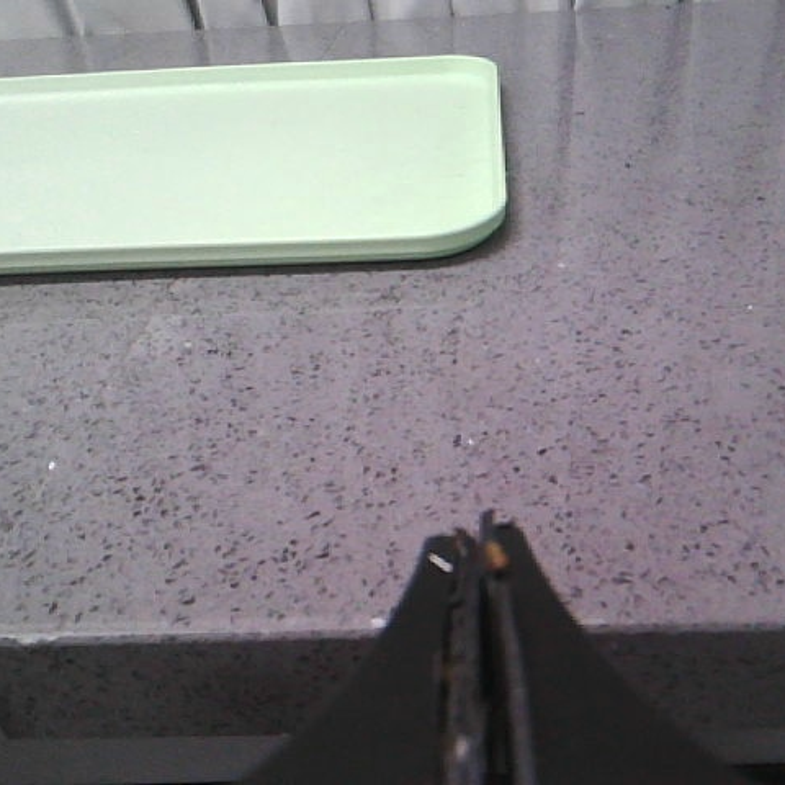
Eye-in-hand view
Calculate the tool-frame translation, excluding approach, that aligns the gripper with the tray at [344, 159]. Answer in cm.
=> It's 6.4 centimetres to the left and 3.0 centimetres up in the gripper's frame.
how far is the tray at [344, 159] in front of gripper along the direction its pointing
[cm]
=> Close to 31.7 centimetres.
